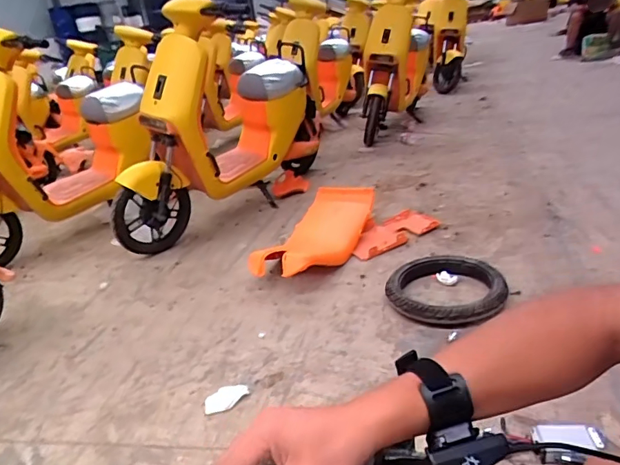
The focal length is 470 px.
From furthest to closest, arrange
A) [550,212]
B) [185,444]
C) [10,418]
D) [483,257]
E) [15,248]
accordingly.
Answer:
[15,248] → [550,212] → [483,257] → [10,418] → [185,444]

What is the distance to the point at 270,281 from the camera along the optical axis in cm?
175.3

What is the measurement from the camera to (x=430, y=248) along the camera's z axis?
183.9 cm

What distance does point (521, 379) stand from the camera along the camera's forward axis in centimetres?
37.3

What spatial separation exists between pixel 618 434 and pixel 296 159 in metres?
2.24

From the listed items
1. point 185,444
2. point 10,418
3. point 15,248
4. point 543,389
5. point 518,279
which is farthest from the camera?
point 15,248

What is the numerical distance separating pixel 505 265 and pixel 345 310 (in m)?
0.59

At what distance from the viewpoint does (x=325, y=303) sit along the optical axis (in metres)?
1.59

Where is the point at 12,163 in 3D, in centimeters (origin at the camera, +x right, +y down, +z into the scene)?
(-131.8, -30.7, 209.8)

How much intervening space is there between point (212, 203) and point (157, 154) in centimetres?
43.3

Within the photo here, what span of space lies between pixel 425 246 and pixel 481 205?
19.48 inches

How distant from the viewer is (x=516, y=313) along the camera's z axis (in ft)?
1.26

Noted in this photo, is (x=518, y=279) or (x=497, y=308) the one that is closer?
(x=497, y=308)

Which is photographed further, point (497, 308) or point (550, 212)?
point (550, 212)

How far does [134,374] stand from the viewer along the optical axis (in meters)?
1.38

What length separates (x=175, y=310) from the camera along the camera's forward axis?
5.360 feet

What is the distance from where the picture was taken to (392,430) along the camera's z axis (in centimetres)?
35.5

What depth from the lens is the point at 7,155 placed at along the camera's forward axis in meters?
2.02

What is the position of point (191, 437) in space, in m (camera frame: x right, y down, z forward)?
(-0.291, 0.503, 1.152)

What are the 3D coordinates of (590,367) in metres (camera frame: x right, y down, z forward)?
(0.225, 0.108, 0.377)

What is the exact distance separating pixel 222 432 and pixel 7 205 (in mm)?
1812

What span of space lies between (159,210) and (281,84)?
105.1cm

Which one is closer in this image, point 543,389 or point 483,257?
point 543,389
